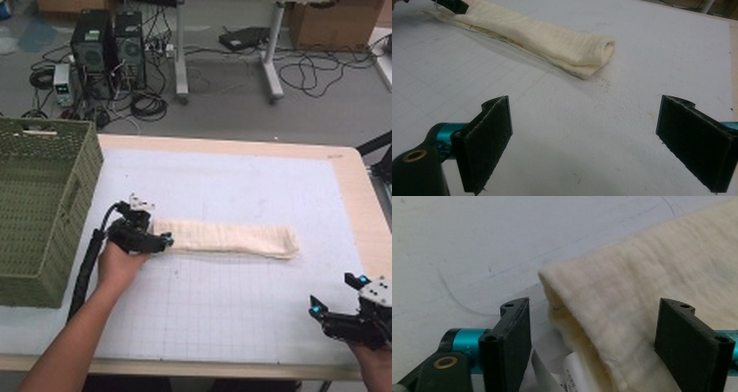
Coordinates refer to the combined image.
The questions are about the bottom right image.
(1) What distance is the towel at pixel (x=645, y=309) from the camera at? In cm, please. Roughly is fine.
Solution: About 10cm from the camera.
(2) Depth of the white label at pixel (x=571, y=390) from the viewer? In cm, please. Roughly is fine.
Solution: I'd say 8cm.
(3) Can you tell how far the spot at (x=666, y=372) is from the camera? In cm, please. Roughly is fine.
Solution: It's 9cm away.
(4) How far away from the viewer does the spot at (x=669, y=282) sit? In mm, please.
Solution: 105mm or so.
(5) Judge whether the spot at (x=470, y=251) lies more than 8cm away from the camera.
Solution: yes
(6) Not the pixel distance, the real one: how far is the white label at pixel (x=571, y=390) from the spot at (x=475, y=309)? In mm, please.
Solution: Roughly 61mm in a straight line.
